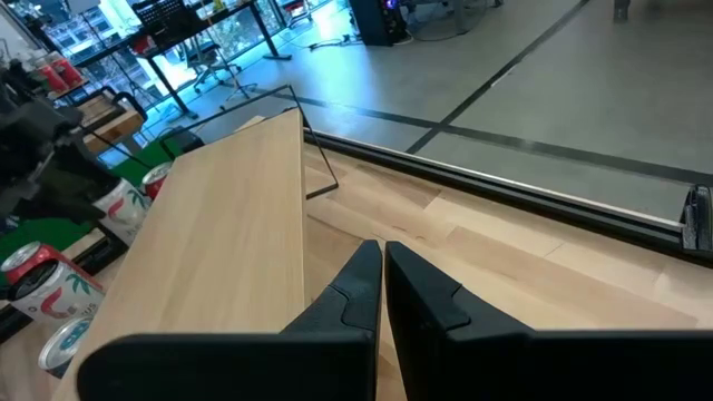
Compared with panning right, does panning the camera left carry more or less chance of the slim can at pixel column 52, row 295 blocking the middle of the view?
more
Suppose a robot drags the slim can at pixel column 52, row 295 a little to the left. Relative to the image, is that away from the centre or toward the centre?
away from the centre
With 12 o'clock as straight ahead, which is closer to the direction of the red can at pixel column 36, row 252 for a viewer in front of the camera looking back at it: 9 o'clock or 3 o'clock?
3 o'clock
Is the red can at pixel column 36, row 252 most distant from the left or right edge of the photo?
right
